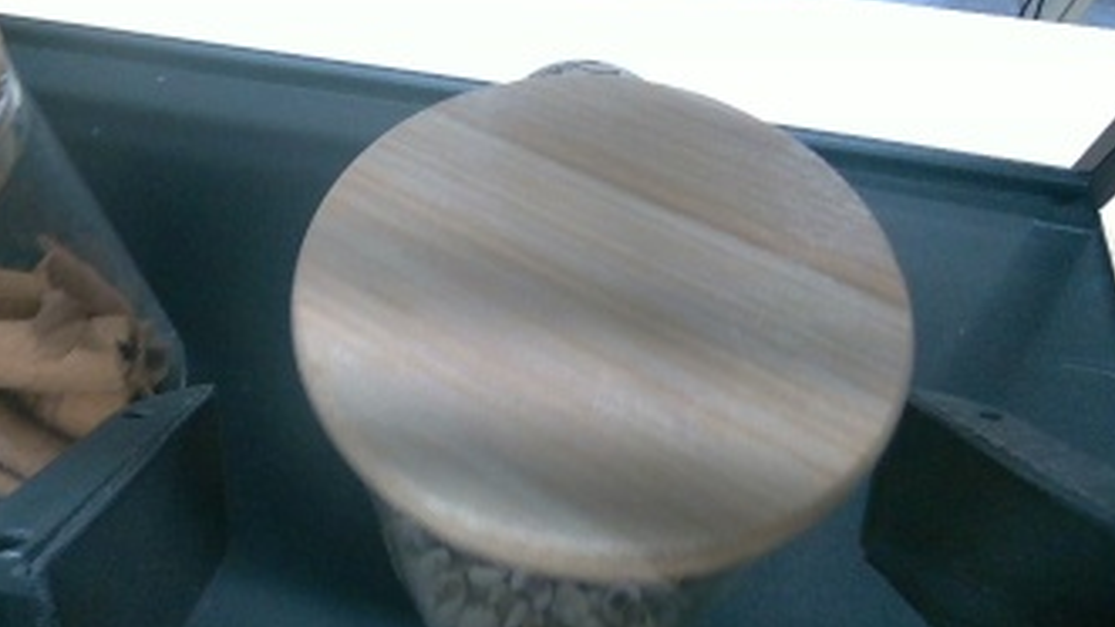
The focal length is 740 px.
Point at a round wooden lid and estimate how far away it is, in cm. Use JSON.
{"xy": [601, 318], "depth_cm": 7.6}
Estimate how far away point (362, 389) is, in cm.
7.2
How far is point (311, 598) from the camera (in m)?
0.14
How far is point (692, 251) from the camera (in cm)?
8.1
